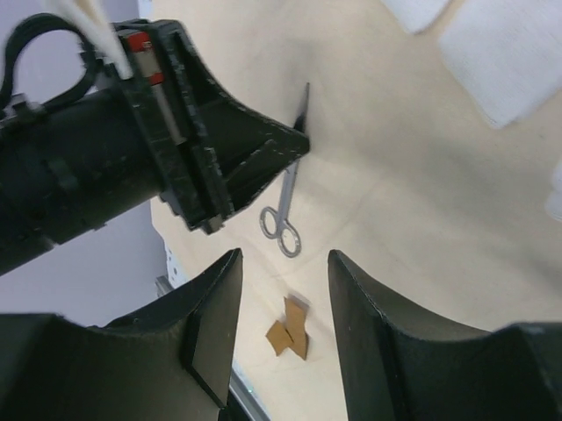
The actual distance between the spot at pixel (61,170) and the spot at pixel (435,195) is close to 16.8 centimeters.
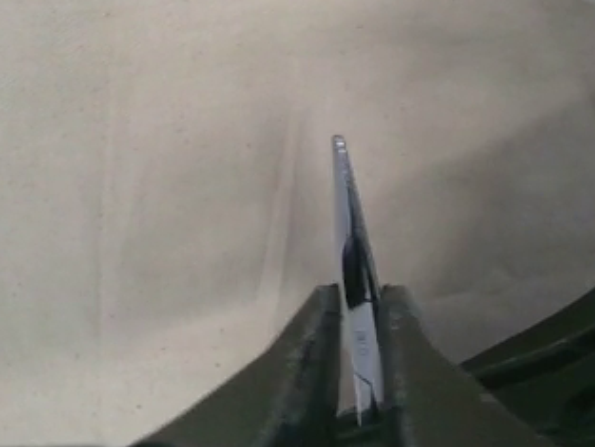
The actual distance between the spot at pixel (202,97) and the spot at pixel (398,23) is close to 4.5 centimeters.
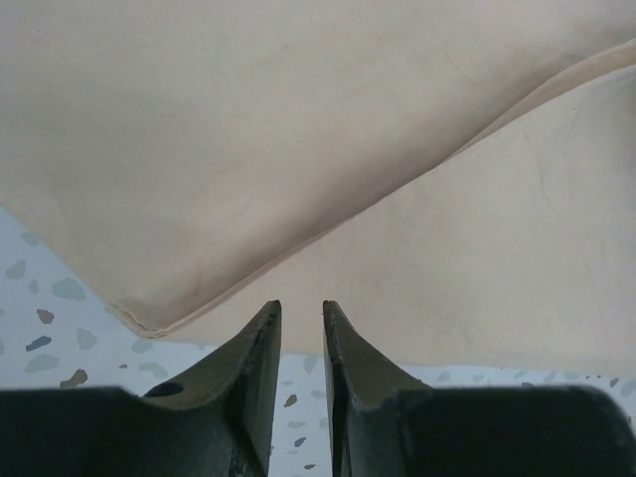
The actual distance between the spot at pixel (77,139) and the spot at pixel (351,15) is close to 17.4 centimeters.
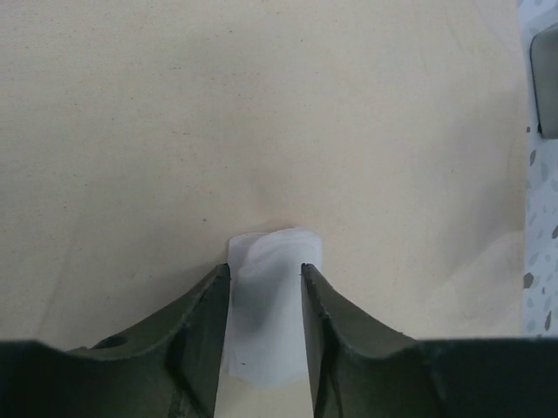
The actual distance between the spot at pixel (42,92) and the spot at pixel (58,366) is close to 11.4 centimeters.
